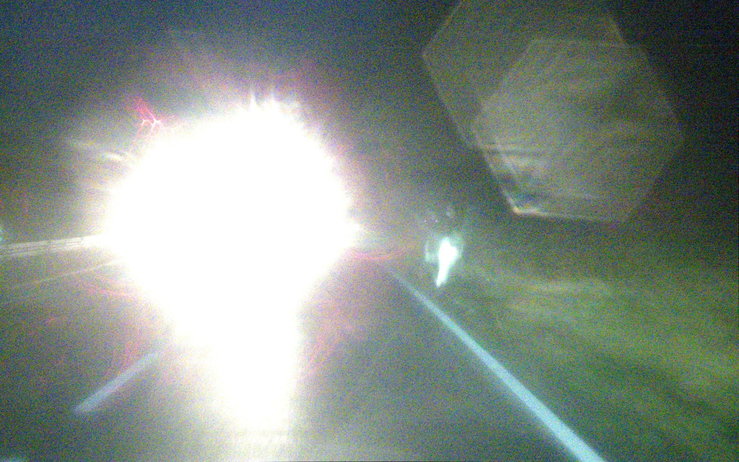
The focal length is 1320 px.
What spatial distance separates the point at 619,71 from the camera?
1244 inches

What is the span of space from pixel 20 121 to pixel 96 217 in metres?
11.4

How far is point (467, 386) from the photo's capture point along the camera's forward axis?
11465mm

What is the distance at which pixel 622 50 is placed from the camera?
85.4 feet

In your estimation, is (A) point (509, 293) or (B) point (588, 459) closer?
(B) point (588, 459)

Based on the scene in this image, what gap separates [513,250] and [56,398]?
64.1 ft

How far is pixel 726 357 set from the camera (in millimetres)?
12048

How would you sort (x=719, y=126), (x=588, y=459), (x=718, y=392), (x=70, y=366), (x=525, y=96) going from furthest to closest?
(x=525, y=96) > (x=719, y=126) > (x=70, y=366) > (x=718, y=392) > (x=588, y=459)

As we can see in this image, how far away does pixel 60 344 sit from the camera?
47.6ft

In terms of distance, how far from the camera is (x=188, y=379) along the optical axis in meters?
11.7

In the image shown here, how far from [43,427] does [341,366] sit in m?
4.01

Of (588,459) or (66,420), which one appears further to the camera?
(66,420)

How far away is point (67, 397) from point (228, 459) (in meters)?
2.85

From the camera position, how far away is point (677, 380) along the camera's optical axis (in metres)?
12.2

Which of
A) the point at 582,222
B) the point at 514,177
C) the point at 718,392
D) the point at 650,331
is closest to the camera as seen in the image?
the point at 718,392

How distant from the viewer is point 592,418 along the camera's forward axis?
9818 mm

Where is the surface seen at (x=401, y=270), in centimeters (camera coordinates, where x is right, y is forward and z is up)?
(86, 3298, -110)

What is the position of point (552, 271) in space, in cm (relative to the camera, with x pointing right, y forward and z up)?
(336, 2391, -81)

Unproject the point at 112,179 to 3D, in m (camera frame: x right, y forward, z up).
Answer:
(-9.77, 50.69, 1.77)

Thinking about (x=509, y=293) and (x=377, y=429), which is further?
(x=509, y=293)

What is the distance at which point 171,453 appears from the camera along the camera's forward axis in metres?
8.30

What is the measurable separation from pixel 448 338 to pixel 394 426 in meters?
5.92

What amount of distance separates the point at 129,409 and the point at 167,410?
13.0 inches
